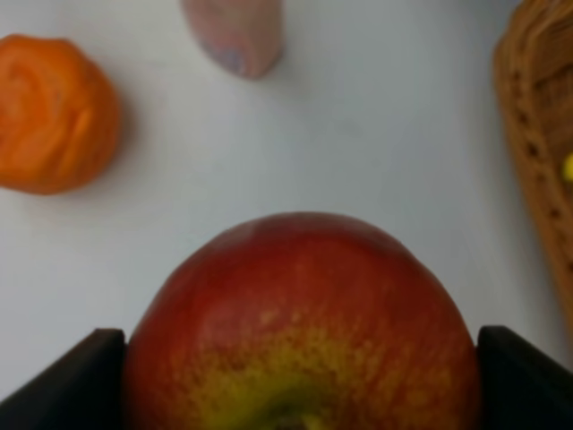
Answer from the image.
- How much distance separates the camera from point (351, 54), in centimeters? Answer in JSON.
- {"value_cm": 29.1}
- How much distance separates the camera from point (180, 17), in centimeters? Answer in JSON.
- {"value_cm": 28.7}
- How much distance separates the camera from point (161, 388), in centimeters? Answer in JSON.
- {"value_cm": 9.2}
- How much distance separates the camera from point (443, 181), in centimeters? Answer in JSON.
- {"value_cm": 29.4}
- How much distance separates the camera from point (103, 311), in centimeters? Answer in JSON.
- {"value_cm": 28.3}
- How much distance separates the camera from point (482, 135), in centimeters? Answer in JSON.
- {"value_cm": 29.5}
